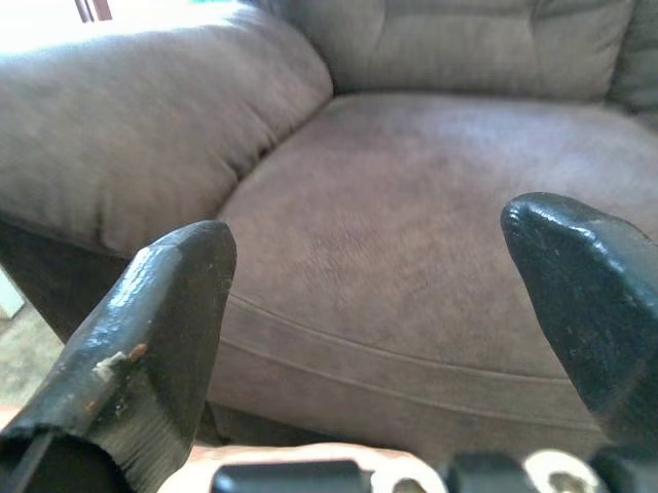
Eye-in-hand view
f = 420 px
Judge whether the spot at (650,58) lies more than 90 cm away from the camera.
No.
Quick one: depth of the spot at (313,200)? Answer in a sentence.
From where the picture was taken, the spot at (313,200) is about 39.6 cm away.
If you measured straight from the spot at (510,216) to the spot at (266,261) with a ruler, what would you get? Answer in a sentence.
The actual distance between the spot at (510,216) and the spot at (266,261) is close to 28.0 cm.
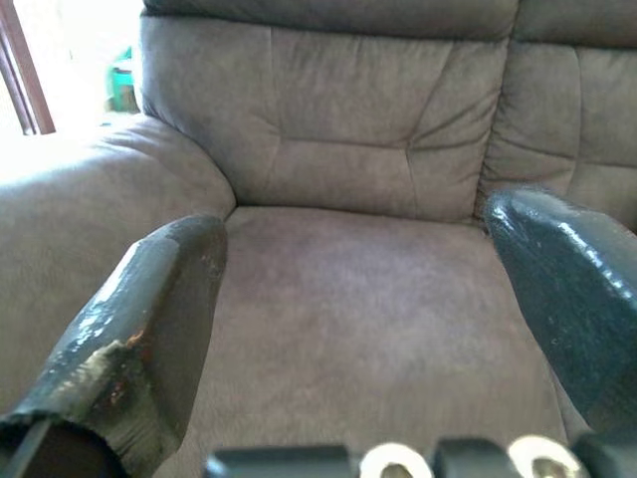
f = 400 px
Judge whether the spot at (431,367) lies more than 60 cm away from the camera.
No.
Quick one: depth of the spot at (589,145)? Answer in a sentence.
From where the picture was taken, the spot at (589,145) is about 65.9 cm away.
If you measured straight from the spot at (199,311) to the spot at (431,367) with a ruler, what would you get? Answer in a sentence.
The actual distance between the spot at (199,311) and the spot at (431,367) is close to 38.4 cm.
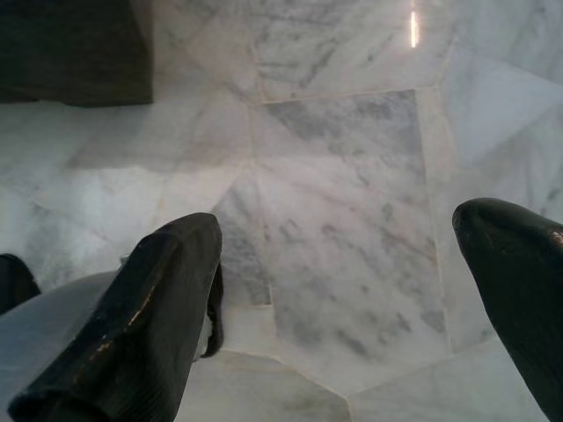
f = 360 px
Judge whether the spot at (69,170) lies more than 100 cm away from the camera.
No.
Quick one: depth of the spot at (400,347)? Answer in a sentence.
From where the picture was taken, the spot at (400,347) is about 64.6 cm away.
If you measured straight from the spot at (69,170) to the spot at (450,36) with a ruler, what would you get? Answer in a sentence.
The actual distance between the spot at (69,170) and the spot at (450,36) is close to 74.4 cm.
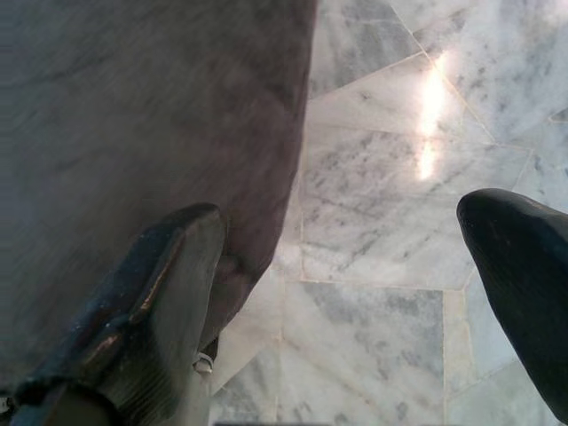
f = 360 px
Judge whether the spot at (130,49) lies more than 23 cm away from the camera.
No.
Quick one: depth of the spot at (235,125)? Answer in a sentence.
From where the picture was taken, the spot at (235,125) is about 12.3 cm away.
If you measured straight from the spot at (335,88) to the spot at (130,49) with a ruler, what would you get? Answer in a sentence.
The actual distance between the spot at (335,88) and the spot at (130,49) is close to 66.4 cm.
